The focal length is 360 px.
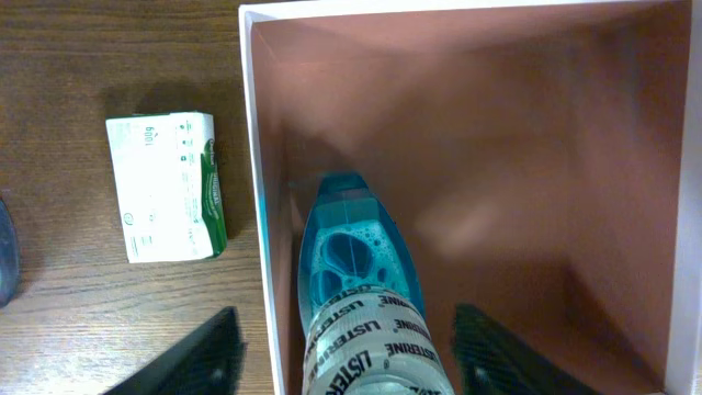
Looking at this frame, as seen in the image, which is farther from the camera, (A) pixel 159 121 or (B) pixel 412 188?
(B) pixel 412 188

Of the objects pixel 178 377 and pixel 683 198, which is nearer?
pixel 178 377

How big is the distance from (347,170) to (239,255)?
0.092 m

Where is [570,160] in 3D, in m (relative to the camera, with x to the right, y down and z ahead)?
(0.149, -0.026, 0.240)

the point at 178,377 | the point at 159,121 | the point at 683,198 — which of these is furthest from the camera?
the point at 159,121

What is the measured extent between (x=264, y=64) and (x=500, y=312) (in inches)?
8.80

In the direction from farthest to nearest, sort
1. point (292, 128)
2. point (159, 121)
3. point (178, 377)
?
point (292, 128) > point (159, 121) > point (178, 377)

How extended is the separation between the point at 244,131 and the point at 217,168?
0.030 m

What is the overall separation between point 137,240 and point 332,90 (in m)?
0.149

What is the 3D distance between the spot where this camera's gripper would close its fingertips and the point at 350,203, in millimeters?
36

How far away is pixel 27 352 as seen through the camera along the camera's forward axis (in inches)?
9.61

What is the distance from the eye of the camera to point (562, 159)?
0.240m

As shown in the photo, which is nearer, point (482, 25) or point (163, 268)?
point (482, 25)

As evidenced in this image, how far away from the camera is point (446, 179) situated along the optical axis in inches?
9.38

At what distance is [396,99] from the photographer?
23.0 centimetres

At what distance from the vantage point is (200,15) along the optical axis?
0.219 m

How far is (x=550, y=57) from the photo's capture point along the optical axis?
230 mm

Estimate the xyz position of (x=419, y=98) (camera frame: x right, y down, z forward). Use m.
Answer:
(0.044, -0.065, 0.230)

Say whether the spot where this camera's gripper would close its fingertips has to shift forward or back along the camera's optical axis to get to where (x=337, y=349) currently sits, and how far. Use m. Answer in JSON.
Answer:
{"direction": "back", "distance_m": 0.023}

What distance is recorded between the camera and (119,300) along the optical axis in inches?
9.51

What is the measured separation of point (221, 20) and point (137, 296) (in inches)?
7.52

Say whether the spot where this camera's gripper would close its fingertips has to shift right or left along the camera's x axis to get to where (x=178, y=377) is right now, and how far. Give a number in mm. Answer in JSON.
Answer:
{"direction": "left", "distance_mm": 30}

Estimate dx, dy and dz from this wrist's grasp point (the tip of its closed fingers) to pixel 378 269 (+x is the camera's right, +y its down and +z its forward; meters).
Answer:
(0.009, -0.014, 0.005)

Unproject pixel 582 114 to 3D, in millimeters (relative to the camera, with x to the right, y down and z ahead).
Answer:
(152, -55, 233)

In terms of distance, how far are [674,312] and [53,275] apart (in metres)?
0.363

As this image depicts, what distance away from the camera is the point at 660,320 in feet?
0.585

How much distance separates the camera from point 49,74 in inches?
8.66
